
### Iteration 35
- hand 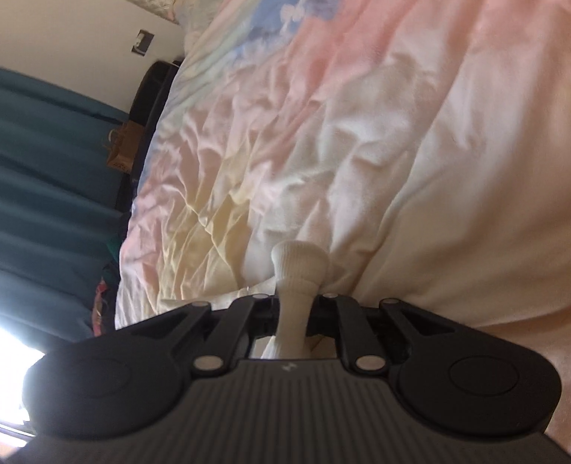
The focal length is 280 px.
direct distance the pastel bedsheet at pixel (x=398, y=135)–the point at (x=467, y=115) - 0.04 m.
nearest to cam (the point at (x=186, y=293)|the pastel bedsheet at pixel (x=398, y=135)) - The pastel bedsheet at pixel (x=398, y=135).
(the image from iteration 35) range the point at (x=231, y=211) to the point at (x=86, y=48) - 1.61 m.

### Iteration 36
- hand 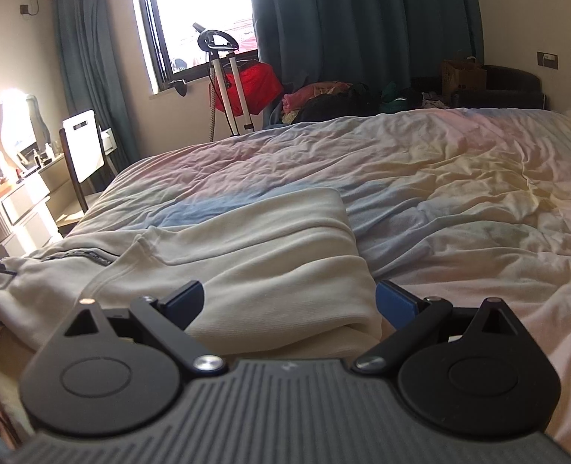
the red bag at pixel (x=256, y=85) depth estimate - 1.31 m.
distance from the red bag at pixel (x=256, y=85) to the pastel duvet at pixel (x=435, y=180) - 1.18 m.
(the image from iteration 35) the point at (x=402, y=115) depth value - 0.14 m.
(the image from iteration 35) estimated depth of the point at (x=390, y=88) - 0.14 m.
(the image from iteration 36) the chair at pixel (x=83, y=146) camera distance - 1.18 m.
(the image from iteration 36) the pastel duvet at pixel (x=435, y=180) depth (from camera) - 0.43 m.
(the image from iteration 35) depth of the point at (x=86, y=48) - 0.98 m.
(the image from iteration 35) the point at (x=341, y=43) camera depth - 0.19 m.
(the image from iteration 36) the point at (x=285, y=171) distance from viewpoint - 0.55 m.
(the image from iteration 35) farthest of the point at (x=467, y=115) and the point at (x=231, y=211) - The point at (x=231, y=211).
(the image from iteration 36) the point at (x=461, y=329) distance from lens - 0.08 m.
